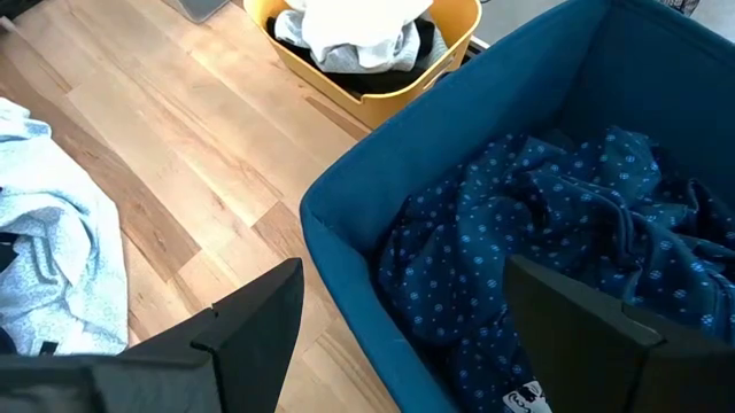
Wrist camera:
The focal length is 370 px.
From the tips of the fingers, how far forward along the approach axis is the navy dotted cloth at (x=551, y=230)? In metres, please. Roughly 0.108 m
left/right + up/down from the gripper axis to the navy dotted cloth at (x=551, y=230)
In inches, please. Right 3.7 in, then down 1.4 in
